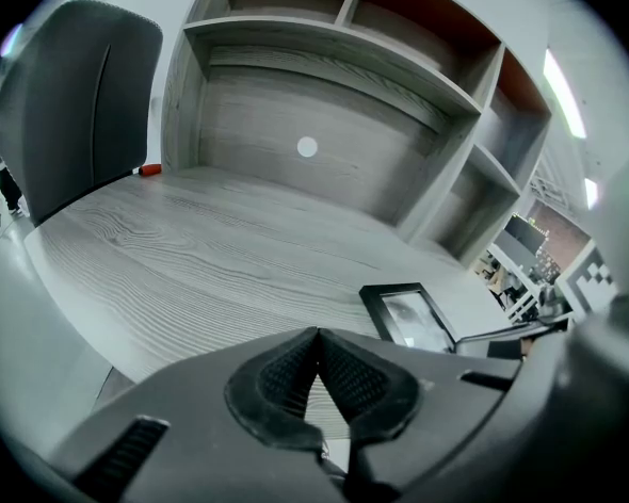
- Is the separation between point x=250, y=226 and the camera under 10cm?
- no
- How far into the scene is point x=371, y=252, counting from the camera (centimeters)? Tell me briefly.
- The z-distance from the camera to point x=371, y=252 is 27.1cm.
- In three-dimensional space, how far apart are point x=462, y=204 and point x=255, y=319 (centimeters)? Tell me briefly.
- As the crow flies, point x=462, y=204 to point x=255, y=319 is 61.3cm.
